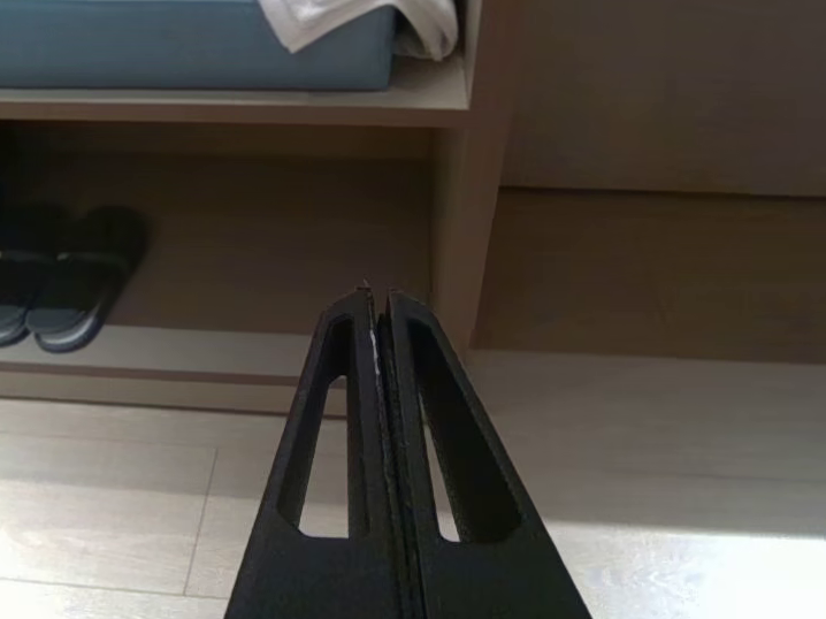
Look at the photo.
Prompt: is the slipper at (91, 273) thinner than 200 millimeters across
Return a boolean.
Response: true

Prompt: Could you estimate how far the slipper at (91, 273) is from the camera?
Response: 101.3 centimeters

